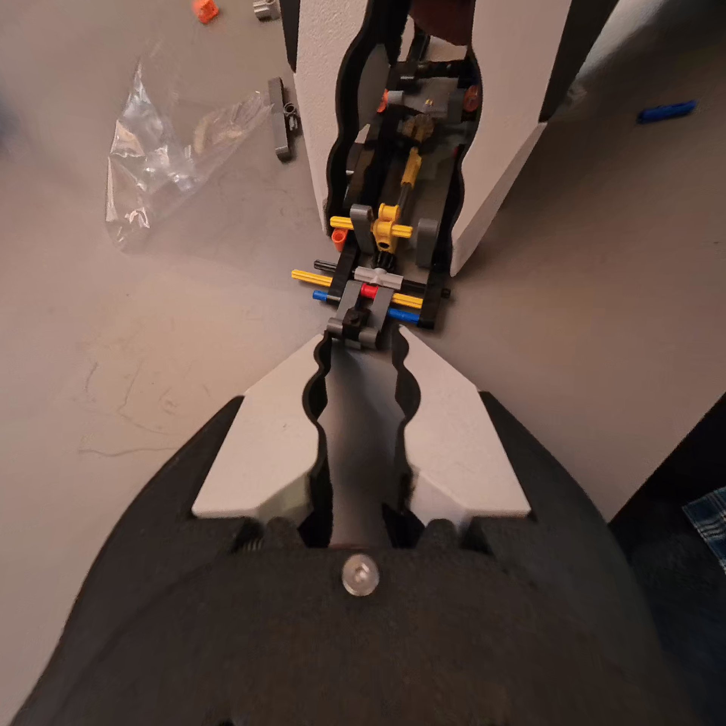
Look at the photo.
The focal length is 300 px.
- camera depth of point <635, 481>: 0.128 m
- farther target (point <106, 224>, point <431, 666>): Point <106, 224>
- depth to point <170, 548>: 0.056 m
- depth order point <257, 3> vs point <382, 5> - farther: Point <257, 3>
